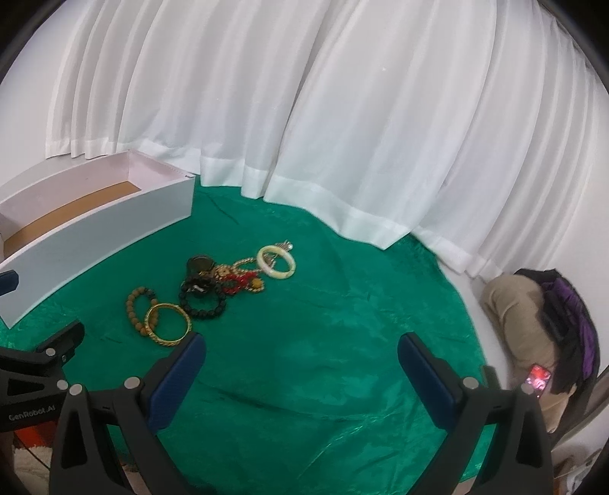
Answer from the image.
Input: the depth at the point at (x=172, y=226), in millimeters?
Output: 447mm
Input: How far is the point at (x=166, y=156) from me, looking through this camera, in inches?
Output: 25.0in
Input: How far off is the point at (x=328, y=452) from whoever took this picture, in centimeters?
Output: 20.2cm
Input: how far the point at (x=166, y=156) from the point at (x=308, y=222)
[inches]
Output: 21.1in
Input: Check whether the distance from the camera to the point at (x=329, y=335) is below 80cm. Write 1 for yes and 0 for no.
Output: 1
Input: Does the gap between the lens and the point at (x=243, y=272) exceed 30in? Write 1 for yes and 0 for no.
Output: 0
